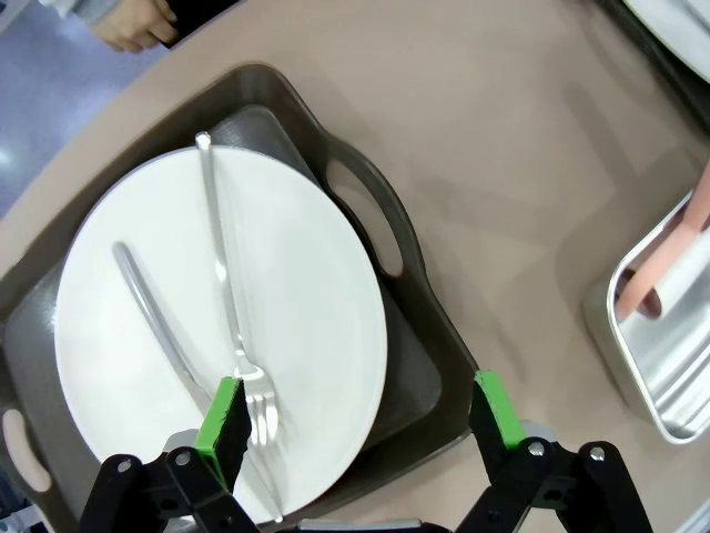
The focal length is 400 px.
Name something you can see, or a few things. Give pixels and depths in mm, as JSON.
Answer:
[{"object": "knife", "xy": [155, 317], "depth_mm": 254}, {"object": "fork", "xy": [226, 289], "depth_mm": 253}]

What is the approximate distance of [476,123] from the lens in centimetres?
26.3

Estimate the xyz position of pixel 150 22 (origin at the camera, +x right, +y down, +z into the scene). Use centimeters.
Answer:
(-25.6, -31.4, 39.2)

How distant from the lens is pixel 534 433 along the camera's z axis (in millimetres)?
104

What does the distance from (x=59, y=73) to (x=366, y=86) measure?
1.76m

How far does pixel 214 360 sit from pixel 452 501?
0.606 feet

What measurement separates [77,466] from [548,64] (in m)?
0.52

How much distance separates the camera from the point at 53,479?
0.27 metres

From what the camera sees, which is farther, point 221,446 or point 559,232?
point 559,232

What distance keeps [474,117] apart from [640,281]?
158 millimetres

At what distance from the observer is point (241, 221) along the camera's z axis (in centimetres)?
25.1

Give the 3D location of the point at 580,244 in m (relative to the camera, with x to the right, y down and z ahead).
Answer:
(0.155, -0.019, 0.245)

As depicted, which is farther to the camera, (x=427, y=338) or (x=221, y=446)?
(x=427, y=338)

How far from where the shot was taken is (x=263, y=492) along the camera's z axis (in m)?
0.23

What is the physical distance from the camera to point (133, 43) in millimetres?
418

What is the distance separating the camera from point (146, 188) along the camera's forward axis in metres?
0.26

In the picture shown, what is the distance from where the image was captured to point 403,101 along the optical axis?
0.889ft
